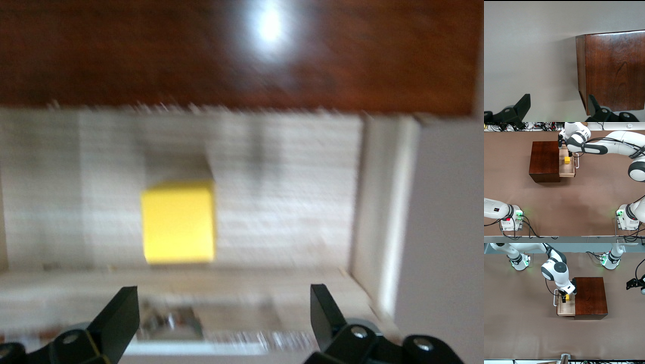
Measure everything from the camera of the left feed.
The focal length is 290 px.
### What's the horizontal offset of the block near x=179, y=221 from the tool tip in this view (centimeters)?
3.1 cm to the left

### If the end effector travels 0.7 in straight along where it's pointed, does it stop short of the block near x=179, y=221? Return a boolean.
True

